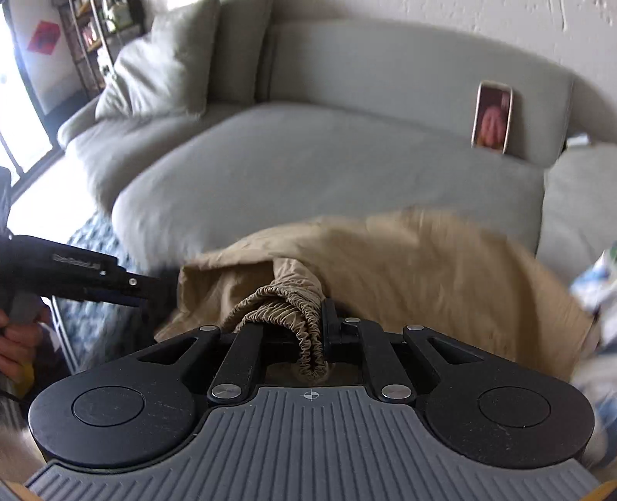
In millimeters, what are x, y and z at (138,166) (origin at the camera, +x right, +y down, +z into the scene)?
(-566, -258, 770)

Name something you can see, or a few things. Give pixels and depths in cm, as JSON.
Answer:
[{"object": "gathered elastic waistband", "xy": [293, 312], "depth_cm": 10.7}]

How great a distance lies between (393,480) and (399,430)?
0.47 inches

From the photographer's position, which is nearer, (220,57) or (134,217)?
(134,217)

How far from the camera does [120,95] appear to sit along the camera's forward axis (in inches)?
42.00

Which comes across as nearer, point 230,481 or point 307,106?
point 230,481

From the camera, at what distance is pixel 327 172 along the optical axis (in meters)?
0.571

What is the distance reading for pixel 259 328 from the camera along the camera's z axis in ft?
0.306

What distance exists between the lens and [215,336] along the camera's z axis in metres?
0.085

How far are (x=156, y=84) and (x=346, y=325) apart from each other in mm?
1249

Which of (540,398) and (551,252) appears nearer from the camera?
(540,398)

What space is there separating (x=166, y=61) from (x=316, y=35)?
0.600 meters

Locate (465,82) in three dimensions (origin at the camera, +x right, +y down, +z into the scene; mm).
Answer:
(351, -389, 537)

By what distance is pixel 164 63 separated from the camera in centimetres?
85.4

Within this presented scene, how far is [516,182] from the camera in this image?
0.476 meters

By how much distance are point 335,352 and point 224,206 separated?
488 millimetres

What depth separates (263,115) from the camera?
81.9 centimetres

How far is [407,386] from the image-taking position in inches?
2.34
